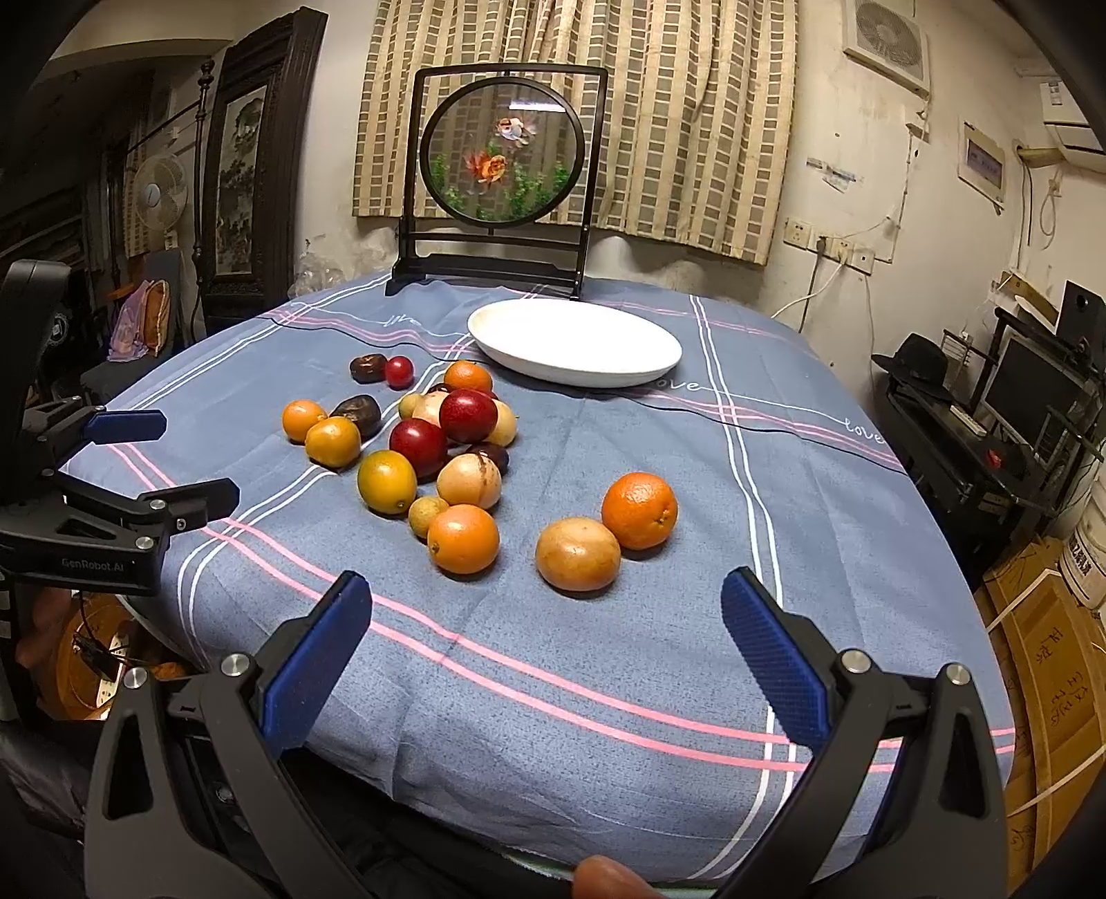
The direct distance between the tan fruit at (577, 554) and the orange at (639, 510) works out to 0.05 m.
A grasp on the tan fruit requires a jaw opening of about 0.05 m.
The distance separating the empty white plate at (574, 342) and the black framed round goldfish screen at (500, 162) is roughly 0.40 m.
